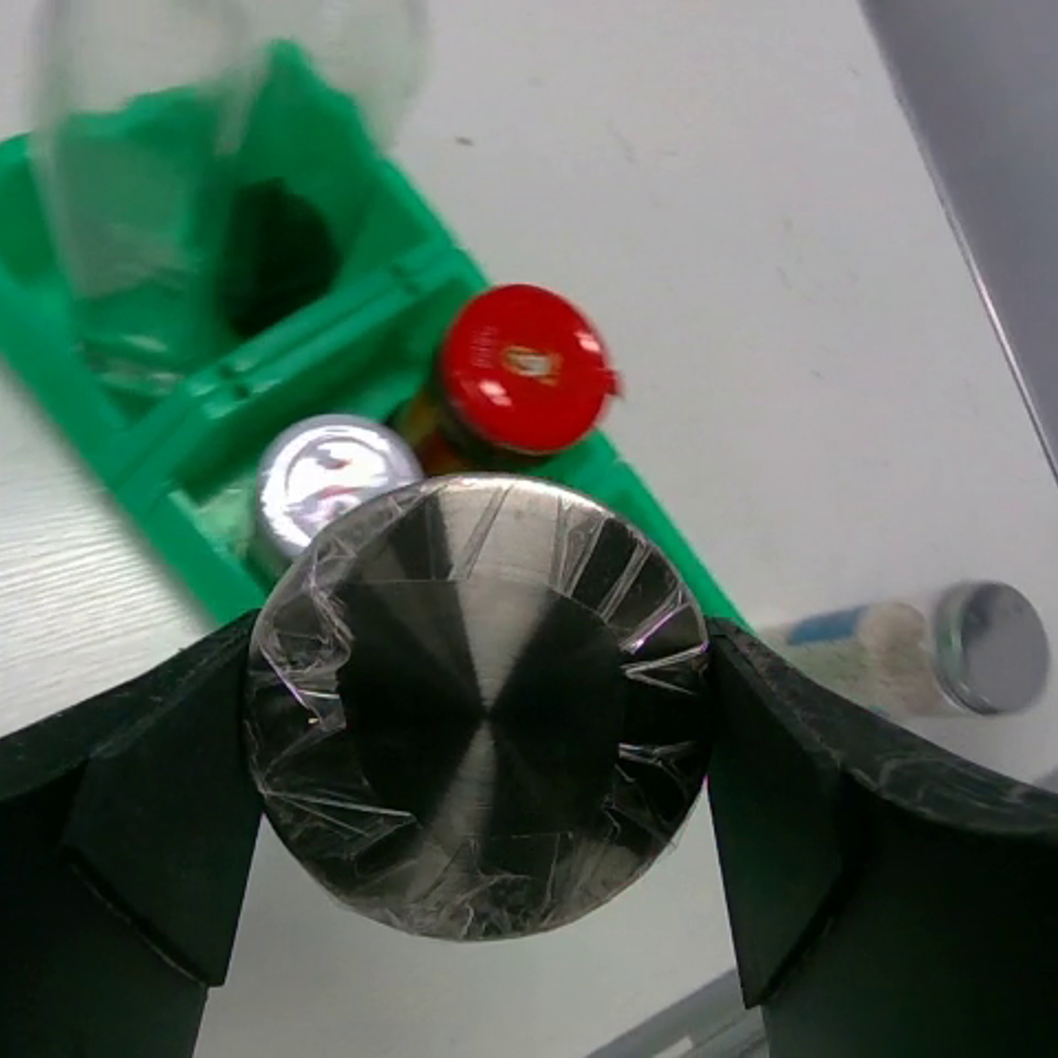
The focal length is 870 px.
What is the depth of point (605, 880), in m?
0.128
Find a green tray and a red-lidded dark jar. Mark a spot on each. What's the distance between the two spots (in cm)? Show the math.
Green tray: at (177, 457), depth ≈ 33.9 cm
Red-lidded dark jar: at (521, 386), depth ≈ 31.6 cm
Gap across the image ≈ 13.7 cm
Depth gap = 33.9 − 31.6 = 2.3 cm
Total distance = √(gap across the image² + depth gap²) = √(13.7² + 2.3²) = 13.9 cm
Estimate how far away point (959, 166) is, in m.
0.711
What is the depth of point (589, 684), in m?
0.125
